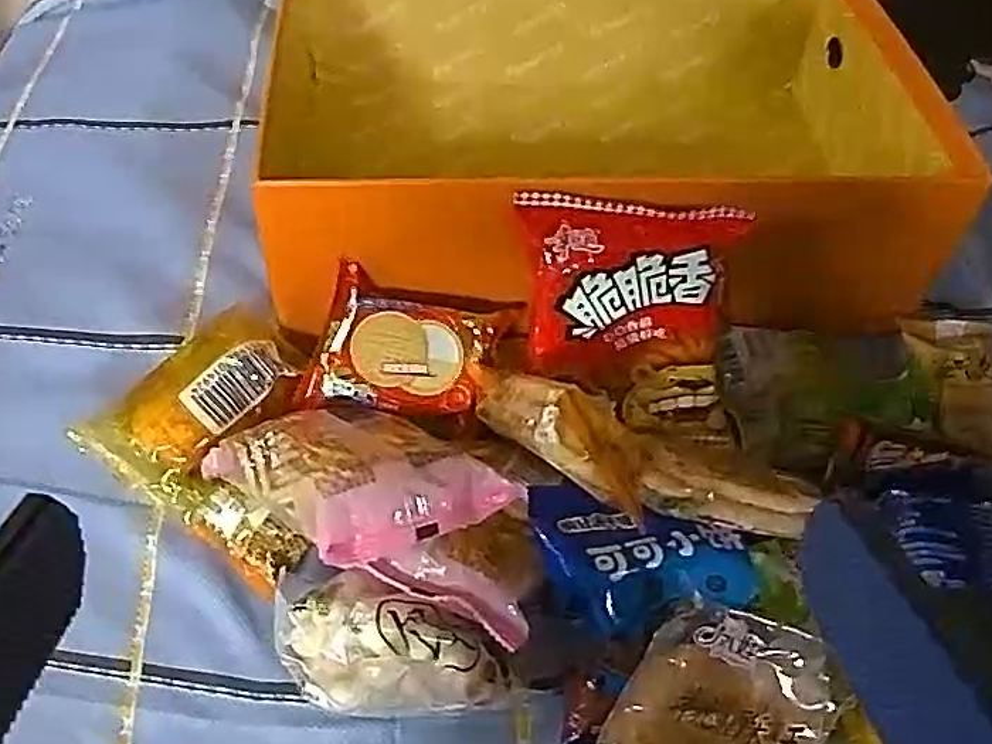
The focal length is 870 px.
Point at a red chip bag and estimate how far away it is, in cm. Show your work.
Pixel: (631, 285)
Endpoints: (532, 301), (722, 322)
Size in pixels = √((722 − 532)² + (322 − 301)²) = 191 px
Real size ≈ 7.8 cm
Distance = focal length × real size ÷ size in pixels = 870 × 7.8 ÷ 191 = 35.5 cm
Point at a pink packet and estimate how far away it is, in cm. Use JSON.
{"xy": [383, 483], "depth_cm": 28.8}
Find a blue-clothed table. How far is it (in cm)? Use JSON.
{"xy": [57, 320], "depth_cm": 42.0}
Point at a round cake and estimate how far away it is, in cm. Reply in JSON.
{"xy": [716, 724], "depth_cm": 26.1}
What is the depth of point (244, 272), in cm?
44.5
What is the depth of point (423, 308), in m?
0.356
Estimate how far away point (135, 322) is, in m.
0.421
